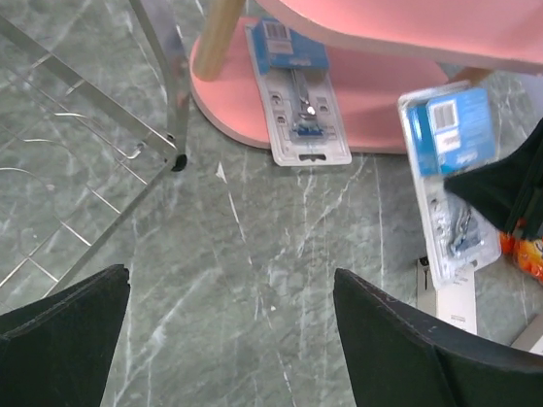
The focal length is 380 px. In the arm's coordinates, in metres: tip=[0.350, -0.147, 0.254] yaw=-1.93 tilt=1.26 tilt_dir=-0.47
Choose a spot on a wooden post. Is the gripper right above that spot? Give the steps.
Wooden post: at (221, 19)
Going straight down, the gripper lands at: (162, 333)
Gap right in the image: about 0.019 m
Gap up in the image: about 0.277 m
Image right, in the arm's axes = (cos(yaw), sin(yaw)) = (cos(-1.93), sin(-1.93)) = (-0.352, -0.936)
Image up, in the arm's axes = (-sin(yaw), cos(yaw)) = (0.936, -0.352)
Move = gap right * image right + gap up * image up = 0.019 * (-0.352, -0.936) + 0.277 * (0.936, -0.352) = (0.253, -0.115) m
Target = tip + move = (0.350, -0.147) + (0.253, -0.115) = (0.603, -0.262) m
Distance to move = sqrt(0.253^2 + (-0.115)^2) = 0.278 m
Lined up (within 0.02 m)? 0.278 >= 0.02, so no
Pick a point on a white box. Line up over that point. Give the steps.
White box: at (451, 303)
Going straight down, the gripper lands at: (162, 333)
Gap right in the image: about 0.321 m
Gap up in the image: about 0.041 m
Image right, in the arm's axes = (cos(yaw), sin(yaw)) = (cos(-1.93), sin(-1.93)) = (-0.352, -0.936)
Image up, in the arm's axes = (-sin(yaw), cos(yaw)) = (0.936, -0.352)
Move = gap right * image right + gap up * image up = 0.321 * (-0.352, -0.936) + 0.041 * (0.936, -0.352) = (-0.075, -0.315) m
Target = tip + move = (0.350, -0.147) + (-0.075, -0.315) = (0.275, -0.462) m
Distance to move = sqrt((-0.075)^2 + (-0.315)^2) = 0.324 m
Lined up already (within 0.02 m)? 0.324 >= 0.02, so no
